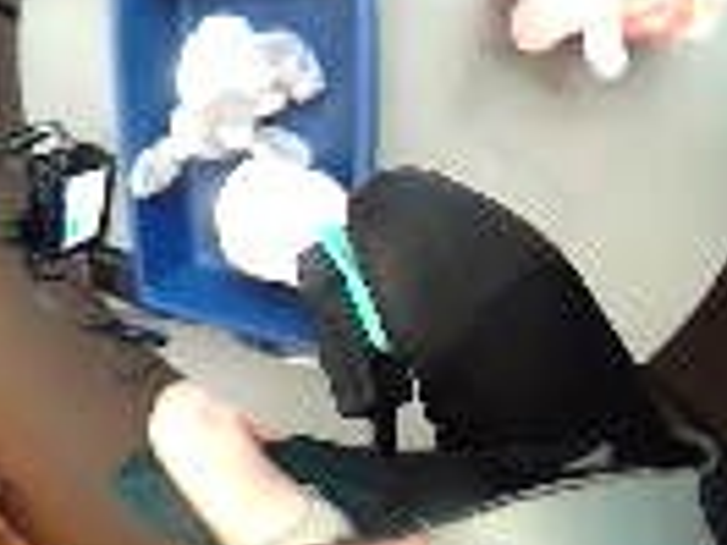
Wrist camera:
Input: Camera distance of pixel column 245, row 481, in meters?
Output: 0.607 meters from the camera.
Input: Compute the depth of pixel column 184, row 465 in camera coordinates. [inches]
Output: Around 24.1 inches.
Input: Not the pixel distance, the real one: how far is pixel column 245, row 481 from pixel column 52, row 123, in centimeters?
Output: I'd say 57.7 centimeters.
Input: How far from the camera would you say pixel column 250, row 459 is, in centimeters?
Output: 62.5 centimeters, roughly.
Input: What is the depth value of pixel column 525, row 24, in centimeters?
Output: Depth: 27.7 centimeters.
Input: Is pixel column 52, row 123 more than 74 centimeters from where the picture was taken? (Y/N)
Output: N
